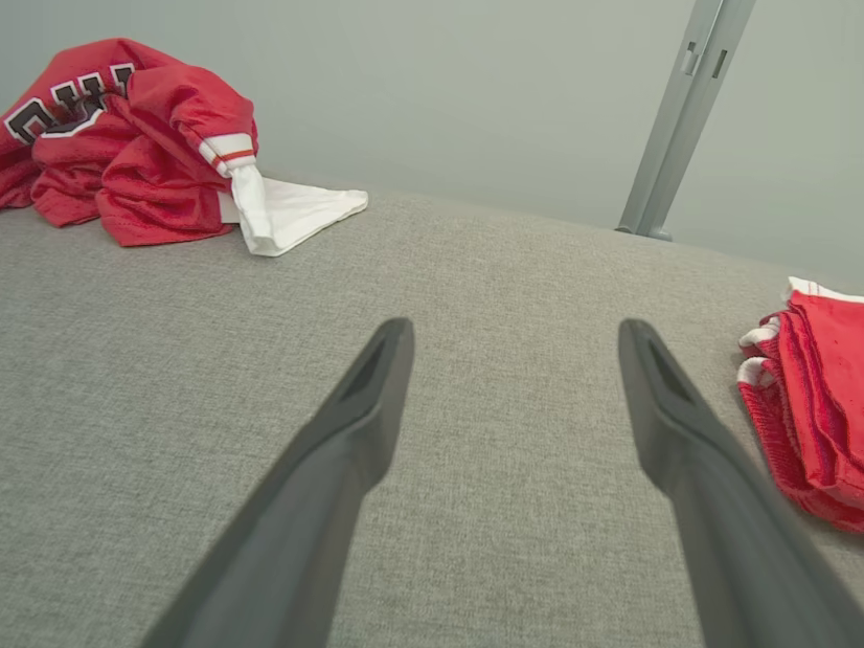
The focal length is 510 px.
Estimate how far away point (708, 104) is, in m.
0.693
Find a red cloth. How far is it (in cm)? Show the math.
Pixel: (120, 139)
Endpoints: (68, 223), (92, 43)
Apparent span = sqrt((92 - 68)^2 + (223 - 43)^2) = 182 px
Real span ≈ 10.8 cm
Distance = focal length * real span / apparent span = 510 * 10.8 / 182 = 30.3 cm
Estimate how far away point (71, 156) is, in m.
0.290
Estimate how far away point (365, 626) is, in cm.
15.9
